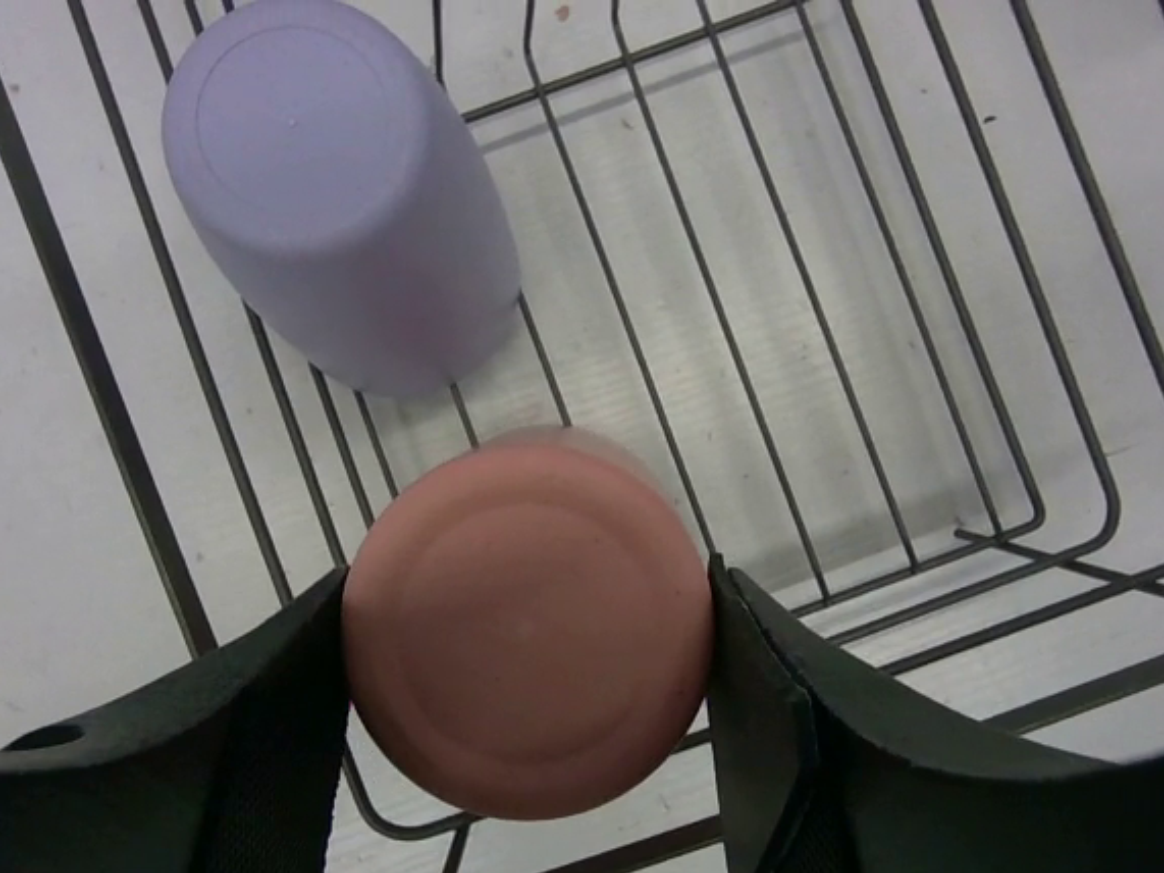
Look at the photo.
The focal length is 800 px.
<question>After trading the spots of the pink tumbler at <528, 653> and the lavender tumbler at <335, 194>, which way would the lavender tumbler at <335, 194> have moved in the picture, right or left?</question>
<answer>right</answer>
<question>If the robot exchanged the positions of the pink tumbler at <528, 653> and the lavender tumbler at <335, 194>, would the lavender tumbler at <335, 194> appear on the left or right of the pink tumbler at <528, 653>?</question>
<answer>right</answer>
